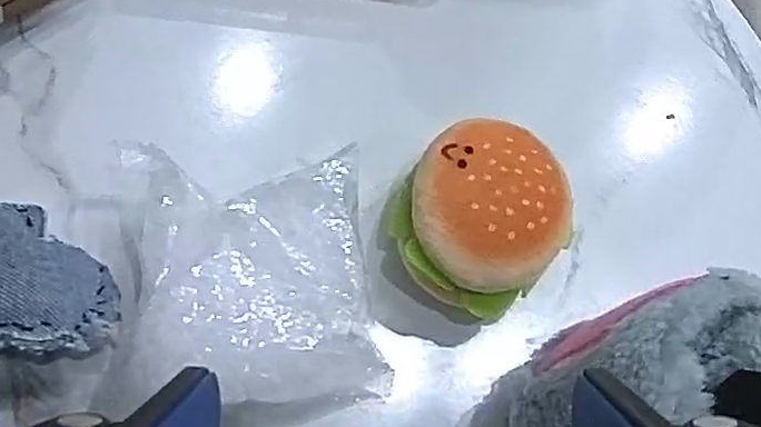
Query: How wide do my fingers need to spread to hold the burger plush?
Result: about 4.8 centimeters
Query: What's the camera's distance to the burger plush?
Result: about 23.5 centimeters
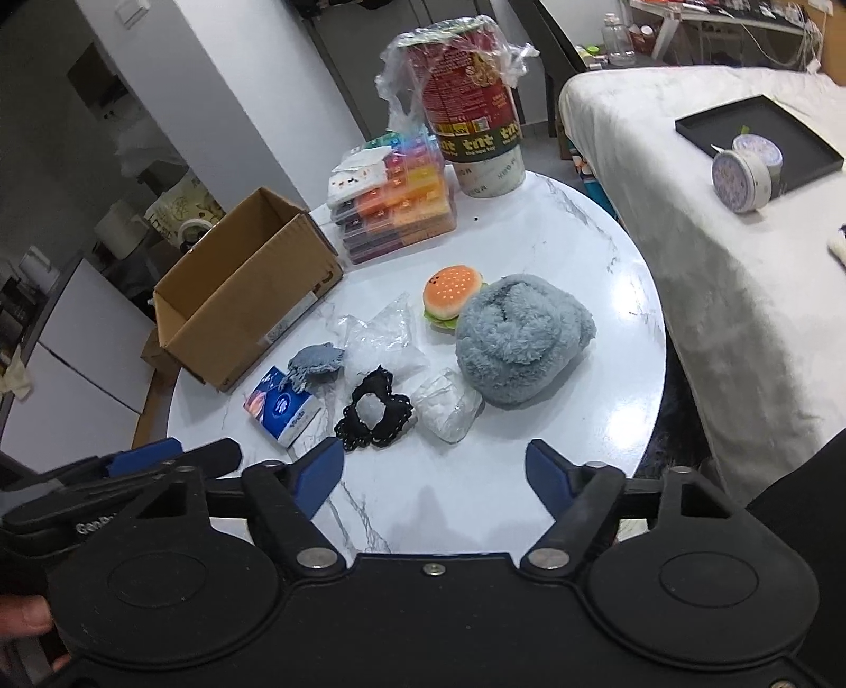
Query: How wide do my fingers need to spread to hold the grey plush @ (x=518, y=333)?
Result: about 8.8 centimeters
Query: What's the camera's distance to the grey plush @ (x=518, y=333)?
Result: about 24.4 centimeters
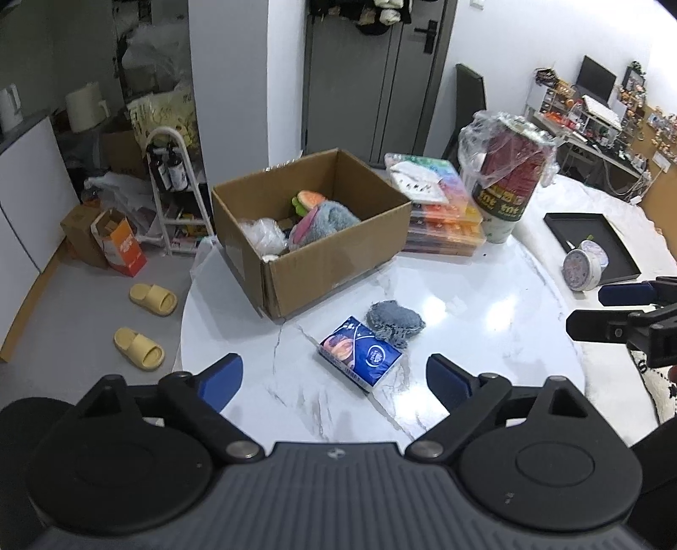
Query: How wide do my fingers need to spread to hold the blue tissue pack?
Result: about 7.1 centimeters
Query: What's the camera's distance to the blue tissue pack?
Result: about 32.1 centimeters
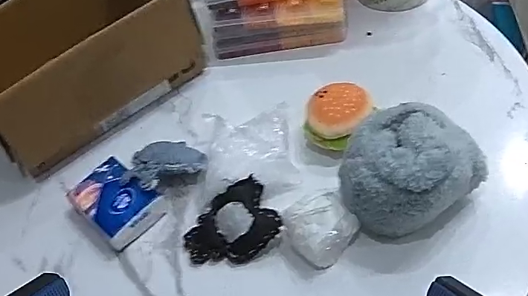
Query: What's the camera's distance to the grey plush @ (x=410, y=162)?
Result: about 33.1 centimeters
